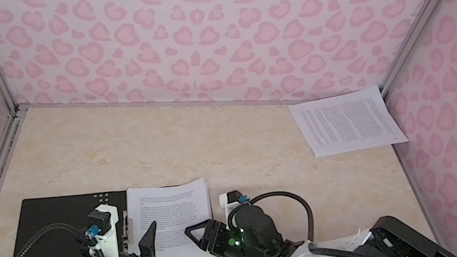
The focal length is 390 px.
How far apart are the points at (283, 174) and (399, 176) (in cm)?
32.0
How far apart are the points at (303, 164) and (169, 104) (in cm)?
45.2
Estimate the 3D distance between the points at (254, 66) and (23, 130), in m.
0.732
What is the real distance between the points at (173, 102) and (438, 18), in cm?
76.2
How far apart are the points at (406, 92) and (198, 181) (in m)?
0.693
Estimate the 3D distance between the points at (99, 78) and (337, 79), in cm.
74.3
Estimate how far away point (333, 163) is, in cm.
108.8
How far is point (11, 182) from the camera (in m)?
1.060
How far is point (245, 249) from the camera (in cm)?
76.9
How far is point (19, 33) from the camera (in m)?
1.069
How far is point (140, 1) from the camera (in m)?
1.008
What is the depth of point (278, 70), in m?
1.185
